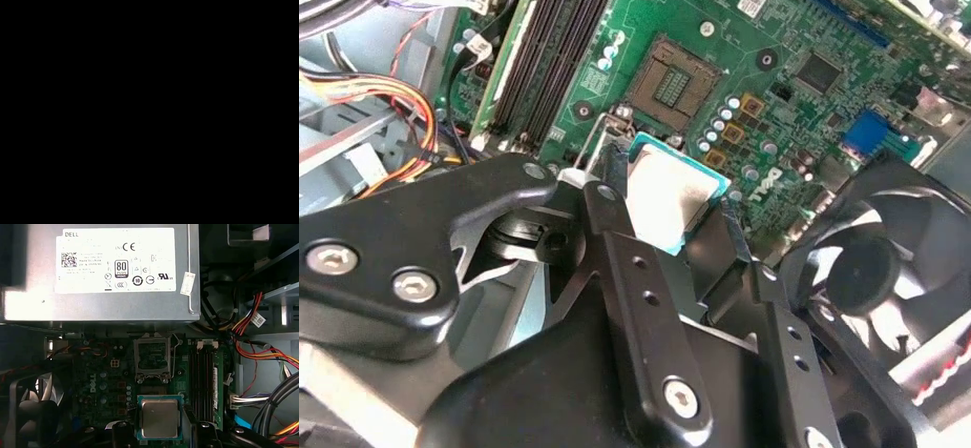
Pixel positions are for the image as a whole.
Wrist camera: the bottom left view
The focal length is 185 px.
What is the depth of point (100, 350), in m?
0.26
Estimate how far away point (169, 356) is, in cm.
24.7
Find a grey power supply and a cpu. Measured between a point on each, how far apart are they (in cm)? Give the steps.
Grey power supply: at (103, 270), depth: about 12.0 cm
Cpu: at (159, 418), depth: about 15.2 cm
Gap across the image: about 11.7 cm
Depth gap = 15.2 - 12.0 = 3.2 cm
Straight-line distance = sqrt(gap across the image^2 + depth gap^2) = sqrt(11.7^2 + 3.2^2) = 12.1 cm
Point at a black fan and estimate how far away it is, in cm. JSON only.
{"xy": [32, 406], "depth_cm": 15.3}
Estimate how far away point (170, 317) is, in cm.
12.2
